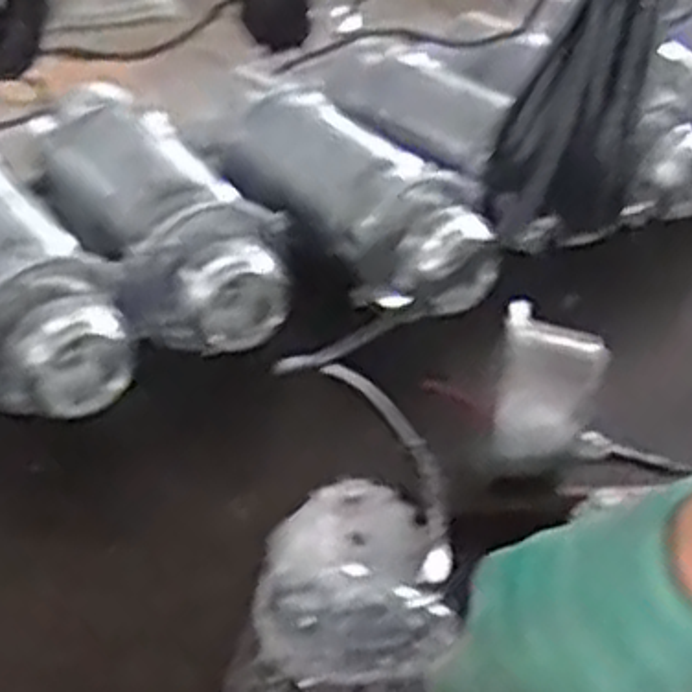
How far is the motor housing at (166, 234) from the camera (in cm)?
112.9
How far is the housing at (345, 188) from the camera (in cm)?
115.9
